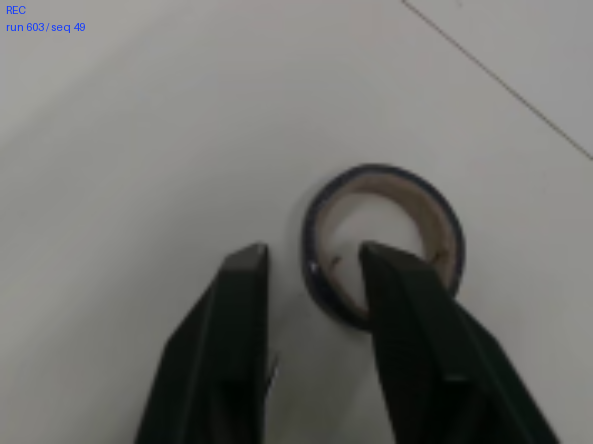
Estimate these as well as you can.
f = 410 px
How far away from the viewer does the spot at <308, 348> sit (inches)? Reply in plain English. Somewhere near 4.0 inches.
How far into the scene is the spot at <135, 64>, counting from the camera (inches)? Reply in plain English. The camera is 4.7 inches from the spot at <135, 64>.
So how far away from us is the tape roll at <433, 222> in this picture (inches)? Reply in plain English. Looks like 4.4 inches.
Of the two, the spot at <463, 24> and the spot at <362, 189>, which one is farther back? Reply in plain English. The spot at <463, 24> sits farther back.
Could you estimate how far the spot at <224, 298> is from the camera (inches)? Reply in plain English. The spot at <224, 298> sits about 2.8 inches away.
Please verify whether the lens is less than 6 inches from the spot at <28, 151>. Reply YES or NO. YES
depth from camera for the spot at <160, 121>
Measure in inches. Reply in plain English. 4.5 inches.
